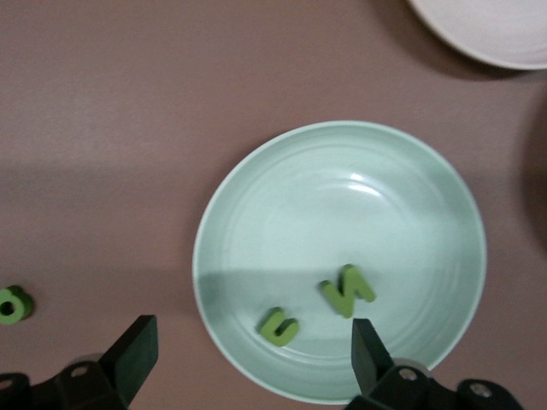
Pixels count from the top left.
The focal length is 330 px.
Figure out the distance from the fingertips to the pale green plate at [335, 194].
1: 208 mm
2: 115 mm
3: 63 mm
4: 35 mm
2
